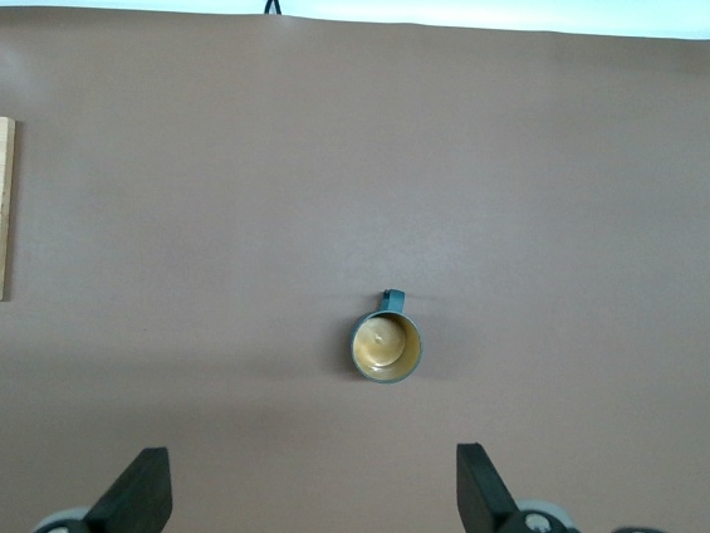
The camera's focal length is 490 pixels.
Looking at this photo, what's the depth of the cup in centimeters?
The depth is 63.8 centimetres.
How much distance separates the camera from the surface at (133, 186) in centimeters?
The camera is 64.0 centimetres from the surface at (133, 186).
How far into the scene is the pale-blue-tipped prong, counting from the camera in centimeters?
There isn't a pale-blue-tipped prong in this view.
